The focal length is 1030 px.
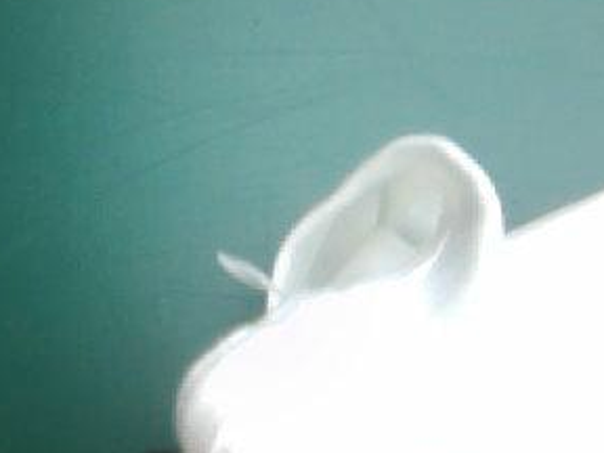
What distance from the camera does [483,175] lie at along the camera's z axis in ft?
1.092

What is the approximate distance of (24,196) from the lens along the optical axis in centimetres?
31.9

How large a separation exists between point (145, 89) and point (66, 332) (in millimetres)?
83

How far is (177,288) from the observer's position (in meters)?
0.316

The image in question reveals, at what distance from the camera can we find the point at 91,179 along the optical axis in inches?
12.70

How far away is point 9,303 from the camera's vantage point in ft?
1.015

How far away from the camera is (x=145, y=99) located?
0.332 meters

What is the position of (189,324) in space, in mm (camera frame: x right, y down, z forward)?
(-34, 30, 313)

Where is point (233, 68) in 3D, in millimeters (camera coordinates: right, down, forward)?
(-22, -52, 337)

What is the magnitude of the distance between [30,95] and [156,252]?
0.218ft

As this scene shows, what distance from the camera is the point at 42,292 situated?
0.311 metres

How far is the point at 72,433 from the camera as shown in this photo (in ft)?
0.986

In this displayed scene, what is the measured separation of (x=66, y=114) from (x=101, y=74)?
0.018m

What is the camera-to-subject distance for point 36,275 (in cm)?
31.3

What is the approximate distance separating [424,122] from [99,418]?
13.9 centimetres

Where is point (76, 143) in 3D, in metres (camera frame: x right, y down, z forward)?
(-0.072, -0.026, 0.325)
